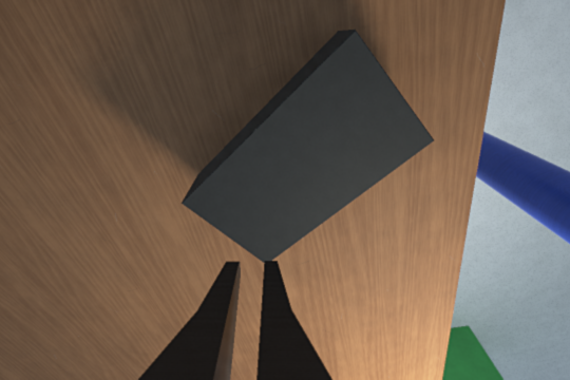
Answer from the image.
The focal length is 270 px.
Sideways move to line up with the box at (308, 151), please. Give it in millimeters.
37 mm right
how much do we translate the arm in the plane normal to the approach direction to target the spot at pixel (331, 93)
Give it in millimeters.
52 mm right, 47 mm up
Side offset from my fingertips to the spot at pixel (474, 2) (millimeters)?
173 mm right
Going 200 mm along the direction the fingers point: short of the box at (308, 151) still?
no
